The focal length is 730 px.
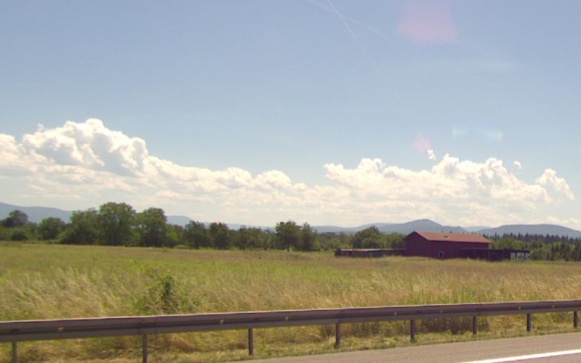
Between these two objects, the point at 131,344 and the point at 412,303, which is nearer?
the point at 131,344

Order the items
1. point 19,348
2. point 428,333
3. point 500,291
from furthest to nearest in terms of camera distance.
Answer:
point 500,291 > point 428,333 > point 19,348

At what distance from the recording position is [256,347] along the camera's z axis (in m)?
14.3

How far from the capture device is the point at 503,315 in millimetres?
20254

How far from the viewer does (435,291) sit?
1913cm

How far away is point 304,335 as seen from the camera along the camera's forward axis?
1637 cm

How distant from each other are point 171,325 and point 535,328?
9.52 meters

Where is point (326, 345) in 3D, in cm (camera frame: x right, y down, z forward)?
(70, 307, 1409)

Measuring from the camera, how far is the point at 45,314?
14.4m

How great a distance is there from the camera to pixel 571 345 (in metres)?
13.6

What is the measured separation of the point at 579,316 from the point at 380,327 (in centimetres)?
773

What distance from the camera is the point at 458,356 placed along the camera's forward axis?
1208 cm

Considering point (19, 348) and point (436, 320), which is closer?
point (19, 348)

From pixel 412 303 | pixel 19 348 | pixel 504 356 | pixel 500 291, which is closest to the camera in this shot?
pixel 504 356

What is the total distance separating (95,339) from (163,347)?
48.0 inches

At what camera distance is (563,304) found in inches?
709

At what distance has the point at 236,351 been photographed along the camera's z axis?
13917 mm

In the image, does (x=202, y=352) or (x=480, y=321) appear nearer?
(x=202, y=352)

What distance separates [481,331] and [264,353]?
608cm

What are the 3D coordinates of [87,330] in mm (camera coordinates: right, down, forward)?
(-3135, 2271, 11995)

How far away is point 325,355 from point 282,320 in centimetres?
132

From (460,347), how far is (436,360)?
1851mm

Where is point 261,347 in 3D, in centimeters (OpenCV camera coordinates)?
(-55, 309, 1423)
